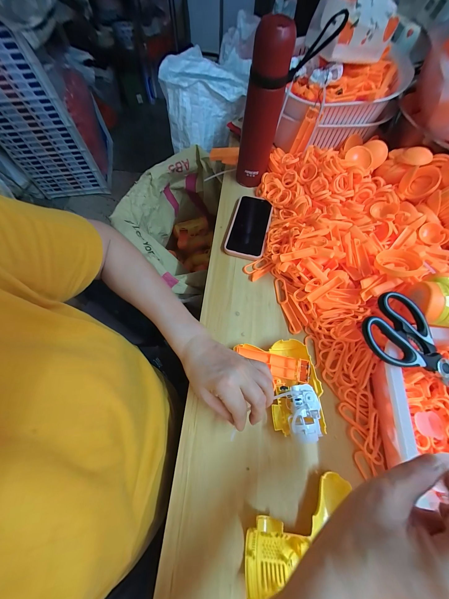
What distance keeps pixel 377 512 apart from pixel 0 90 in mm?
1895

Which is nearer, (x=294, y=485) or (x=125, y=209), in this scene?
(x=294, y=485)

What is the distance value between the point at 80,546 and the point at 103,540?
27 millimetres

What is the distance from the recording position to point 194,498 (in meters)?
0.28

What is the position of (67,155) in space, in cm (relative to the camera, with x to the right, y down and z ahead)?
(-97.2, -88.8, 129.3)

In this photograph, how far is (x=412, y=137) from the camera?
1.521 ft

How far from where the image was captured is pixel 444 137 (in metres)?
0.42

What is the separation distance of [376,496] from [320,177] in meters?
0.49

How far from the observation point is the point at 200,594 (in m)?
0.24

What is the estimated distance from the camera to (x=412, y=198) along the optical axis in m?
0.40

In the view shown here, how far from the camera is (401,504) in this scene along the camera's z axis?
159 millimetres

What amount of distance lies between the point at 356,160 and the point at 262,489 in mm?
604

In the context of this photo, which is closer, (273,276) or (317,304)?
(317,304)

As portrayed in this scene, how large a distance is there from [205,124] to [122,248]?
573 mm

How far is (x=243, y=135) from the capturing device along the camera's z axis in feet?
1.48

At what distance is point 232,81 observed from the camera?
28.70 inches

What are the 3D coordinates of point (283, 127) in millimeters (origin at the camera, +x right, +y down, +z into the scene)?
(136, -396, 482)

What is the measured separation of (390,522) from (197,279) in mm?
455

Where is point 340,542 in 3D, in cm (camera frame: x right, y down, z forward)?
(8.8, 18.5, 15.9)

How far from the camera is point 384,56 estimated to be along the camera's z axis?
1.493 feet

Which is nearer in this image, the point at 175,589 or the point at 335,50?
the point at 175,589

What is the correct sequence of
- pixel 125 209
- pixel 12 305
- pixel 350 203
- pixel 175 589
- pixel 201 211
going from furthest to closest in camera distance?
1. pixel 201 211
2. pixel 125 209
3. pixel 350 203
4. pixel 175 589
5. pixel 12 305

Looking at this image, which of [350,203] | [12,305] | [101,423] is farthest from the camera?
[350,203]
